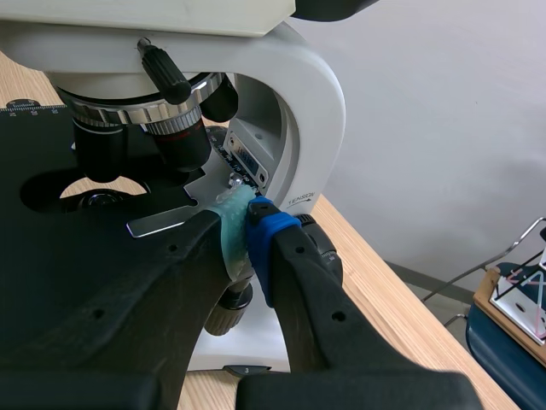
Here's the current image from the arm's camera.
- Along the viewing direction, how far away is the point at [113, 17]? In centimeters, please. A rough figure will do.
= 9
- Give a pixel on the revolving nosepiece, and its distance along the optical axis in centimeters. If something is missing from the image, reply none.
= [129, 107], 12 centimetres
